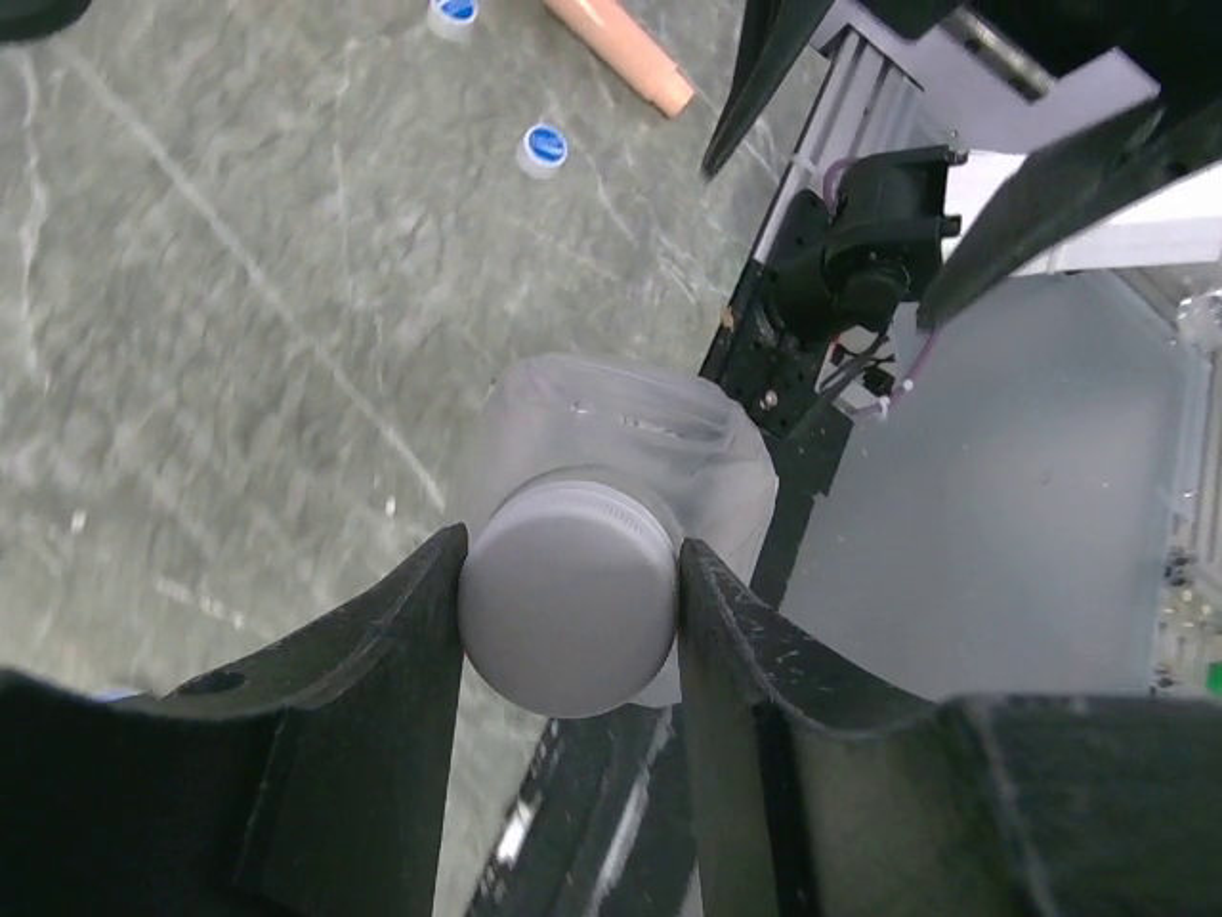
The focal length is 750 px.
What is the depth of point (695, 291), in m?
0.522
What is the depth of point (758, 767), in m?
0.070
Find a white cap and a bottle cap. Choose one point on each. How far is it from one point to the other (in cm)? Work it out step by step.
White cap: pixel (569, 574), depth ≈ 12.8 cm
Bottle cap: pixel (455, 27), depth ≈ 47.2 cm
Offset across the image ≈ 31.0 cm
Depth offset = 47.2 - 12.8 = 34.4 cm
Straight-line distance = √(offset across the image² + depth offset²) = √(31.0² + 34.4²) = 46.3 cm
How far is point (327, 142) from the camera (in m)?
0.431
